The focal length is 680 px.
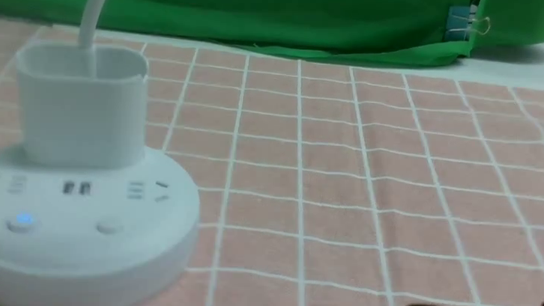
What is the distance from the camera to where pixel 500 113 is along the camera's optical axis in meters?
0.57

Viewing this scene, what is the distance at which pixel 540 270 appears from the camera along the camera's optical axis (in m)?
0.39

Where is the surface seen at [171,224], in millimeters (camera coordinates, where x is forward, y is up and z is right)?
(350, -37, -52)

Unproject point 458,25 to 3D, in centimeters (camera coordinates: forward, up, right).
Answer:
(63.5, 11.7, 17.0)

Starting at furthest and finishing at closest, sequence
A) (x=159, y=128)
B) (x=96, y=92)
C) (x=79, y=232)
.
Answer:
1. (x=159, y=128)
2. (x=96, y=92)
3. (x=79, y=232)

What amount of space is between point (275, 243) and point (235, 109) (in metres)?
0.16

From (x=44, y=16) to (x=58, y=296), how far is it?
0.38 metres

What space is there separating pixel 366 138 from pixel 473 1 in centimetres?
21.2

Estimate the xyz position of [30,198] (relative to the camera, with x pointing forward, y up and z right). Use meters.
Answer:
(0.349, -0.024, -0.126)

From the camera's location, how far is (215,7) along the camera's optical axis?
633 mm

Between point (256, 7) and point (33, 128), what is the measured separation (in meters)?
0.32

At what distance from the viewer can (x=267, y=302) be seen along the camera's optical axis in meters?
0.35

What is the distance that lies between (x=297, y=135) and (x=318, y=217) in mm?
100

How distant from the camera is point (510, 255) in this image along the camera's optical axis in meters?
0.40

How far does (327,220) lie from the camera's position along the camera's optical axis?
0.41 meters

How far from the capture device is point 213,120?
0.50 meters

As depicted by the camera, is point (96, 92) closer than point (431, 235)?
Yes

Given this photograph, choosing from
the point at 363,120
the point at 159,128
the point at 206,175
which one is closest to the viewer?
the point at 206,175

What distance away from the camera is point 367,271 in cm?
37.5

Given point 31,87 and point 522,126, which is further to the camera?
point 522,126

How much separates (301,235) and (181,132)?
13.5 cm

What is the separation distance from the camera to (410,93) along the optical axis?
0.58 metres

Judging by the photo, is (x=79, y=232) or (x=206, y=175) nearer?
(x=79, y=232)
